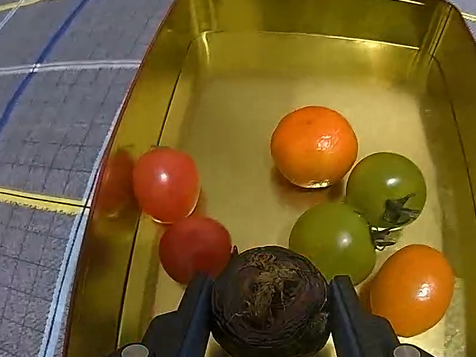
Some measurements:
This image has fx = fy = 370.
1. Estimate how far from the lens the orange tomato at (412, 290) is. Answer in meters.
0.129 meters or so.
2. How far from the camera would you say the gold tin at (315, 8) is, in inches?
It's roughly 8.5 inches from the lens.
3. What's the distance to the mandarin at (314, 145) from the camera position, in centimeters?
Around 15.9 centimeters.
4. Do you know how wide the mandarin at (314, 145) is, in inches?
My estimate is 1.6 inches.
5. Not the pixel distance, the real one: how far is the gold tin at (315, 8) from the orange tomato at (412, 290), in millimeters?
approx 182 millimeters
